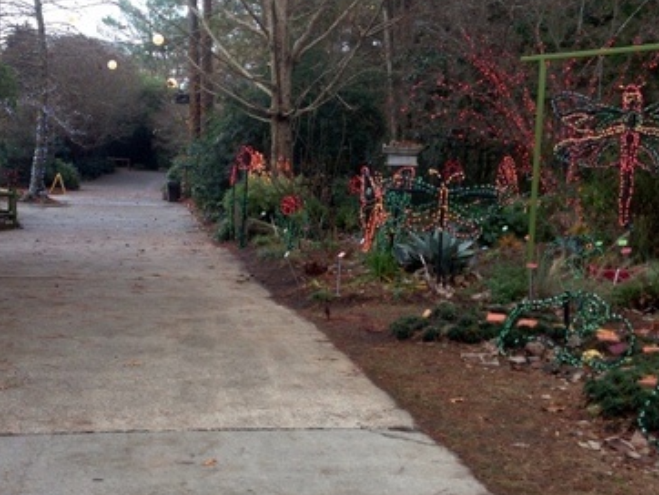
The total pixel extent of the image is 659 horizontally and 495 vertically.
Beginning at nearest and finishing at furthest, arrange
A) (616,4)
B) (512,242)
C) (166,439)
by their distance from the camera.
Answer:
(166,439)
(512,242)
(616,4)

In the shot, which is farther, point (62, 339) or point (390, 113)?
point (390, 113)

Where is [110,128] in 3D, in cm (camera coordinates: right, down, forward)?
(-1262, -685, 5501)

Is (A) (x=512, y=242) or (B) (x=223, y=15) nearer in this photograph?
(A) (x=512, y=242)

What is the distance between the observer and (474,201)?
17222 mm

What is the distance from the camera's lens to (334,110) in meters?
22.1

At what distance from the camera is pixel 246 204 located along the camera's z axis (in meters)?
18.7

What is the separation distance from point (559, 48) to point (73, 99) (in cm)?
3399

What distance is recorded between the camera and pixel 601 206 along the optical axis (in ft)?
46.2

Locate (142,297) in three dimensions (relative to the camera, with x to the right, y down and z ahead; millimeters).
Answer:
(-2272, 610, 11608)

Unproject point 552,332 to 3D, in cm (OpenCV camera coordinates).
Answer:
(192, 73, 830)

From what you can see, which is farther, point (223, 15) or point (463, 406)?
point (223, 15)

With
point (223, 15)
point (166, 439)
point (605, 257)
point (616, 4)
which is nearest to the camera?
point (166, 439)

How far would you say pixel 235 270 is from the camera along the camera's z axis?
15.4 meters

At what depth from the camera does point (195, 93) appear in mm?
33603

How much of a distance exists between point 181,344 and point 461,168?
11.4 metres

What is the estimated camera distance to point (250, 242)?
18682 millimetres

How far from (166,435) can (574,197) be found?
10126 millimetres

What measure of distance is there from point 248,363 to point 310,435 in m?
2.12

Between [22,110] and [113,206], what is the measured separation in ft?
22.3

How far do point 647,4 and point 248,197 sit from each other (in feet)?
27.4

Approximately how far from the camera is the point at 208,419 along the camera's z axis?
20.5 ft

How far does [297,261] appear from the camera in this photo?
1432cm
